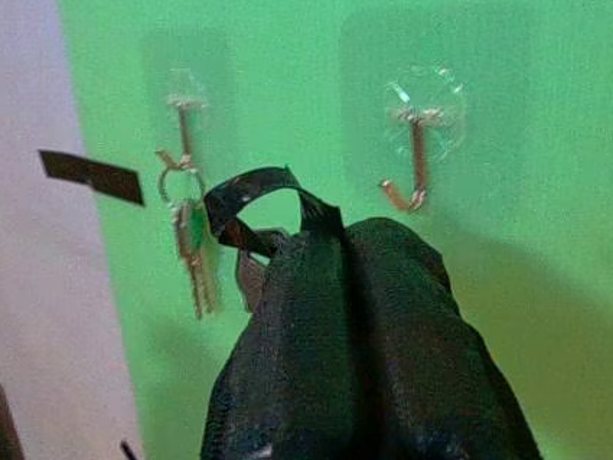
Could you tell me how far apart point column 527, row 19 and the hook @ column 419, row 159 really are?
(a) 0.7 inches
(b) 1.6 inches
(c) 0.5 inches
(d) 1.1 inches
(b)
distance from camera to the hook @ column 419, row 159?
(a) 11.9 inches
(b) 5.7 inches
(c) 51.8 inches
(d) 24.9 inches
(b)
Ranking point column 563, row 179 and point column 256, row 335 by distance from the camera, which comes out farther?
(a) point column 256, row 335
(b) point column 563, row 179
(b)
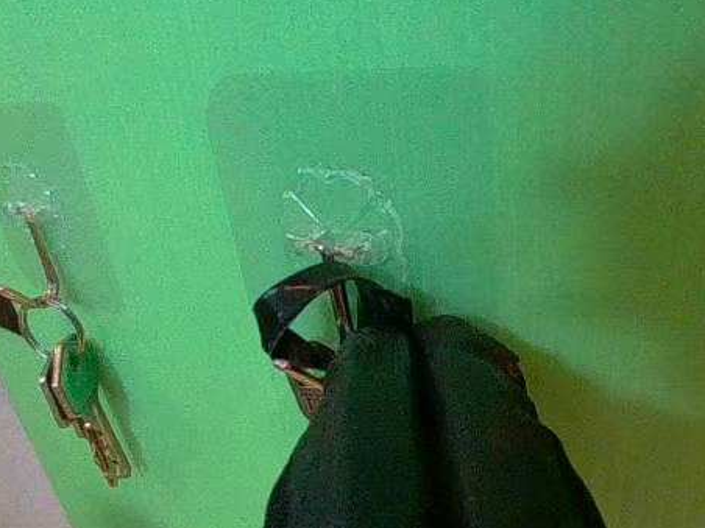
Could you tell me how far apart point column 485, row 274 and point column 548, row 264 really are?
0.4 inches
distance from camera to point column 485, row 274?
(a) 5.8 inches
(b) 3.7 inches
(b)
